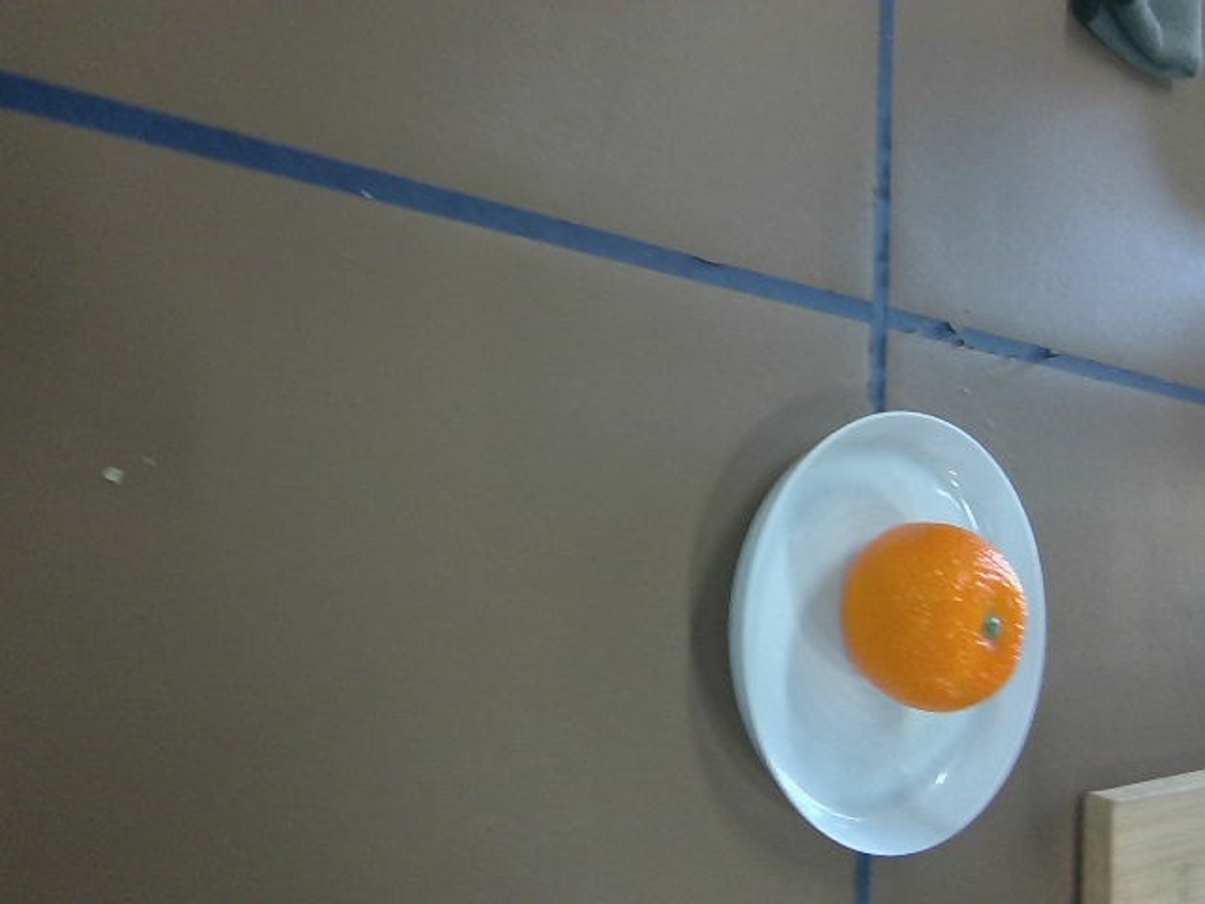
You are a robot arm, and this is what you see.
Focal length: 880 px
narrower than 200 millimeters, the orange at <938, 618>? Yes.
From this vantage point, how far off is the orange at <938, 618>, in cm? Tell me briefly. Along the camera's viewing axis, the orange at <938, 618> is 36 centimeters out.
